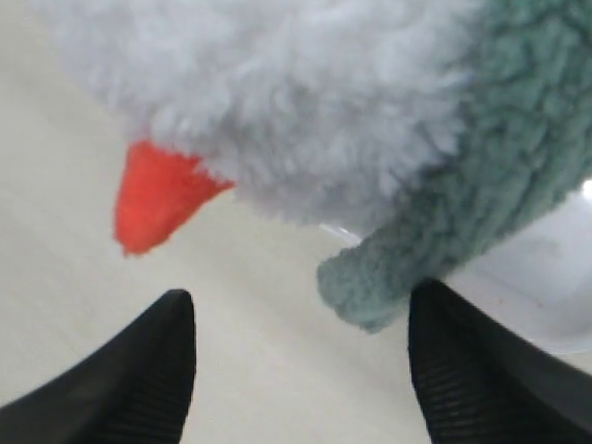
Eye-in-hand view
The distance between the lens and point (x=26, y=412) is 6.8 centimetres.
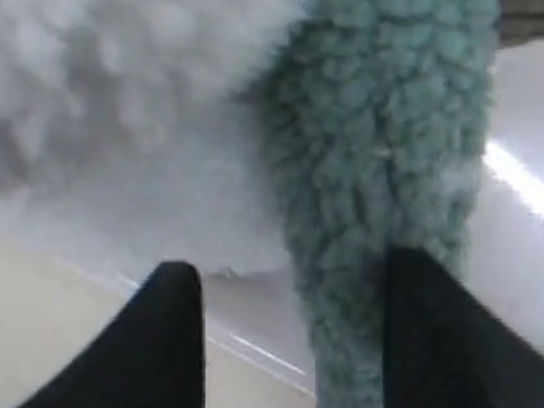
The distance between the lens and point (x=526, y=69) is 21.6 centimetres.
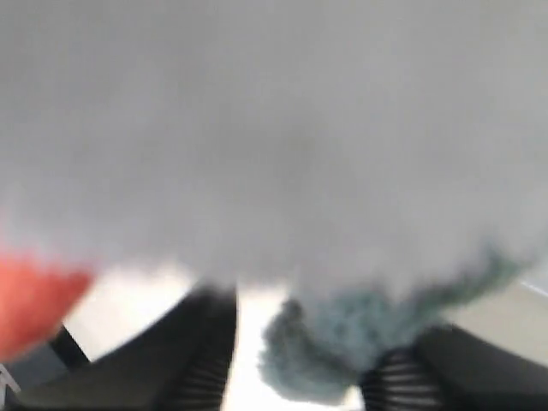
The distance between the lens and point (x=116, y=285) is 30.6 centimetres.
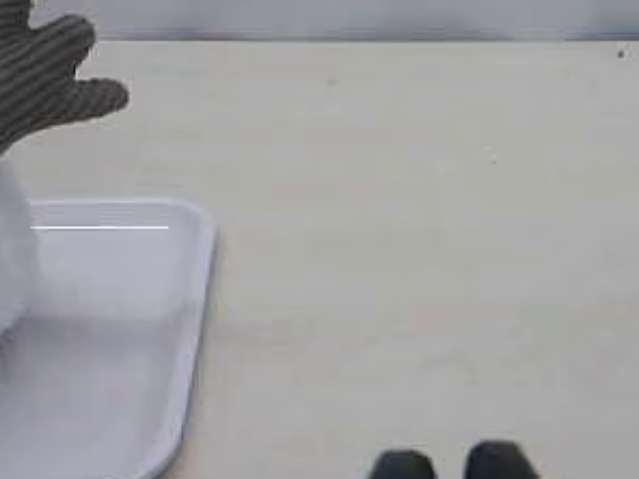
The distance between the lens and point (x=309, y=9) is 70.1 centimetres.
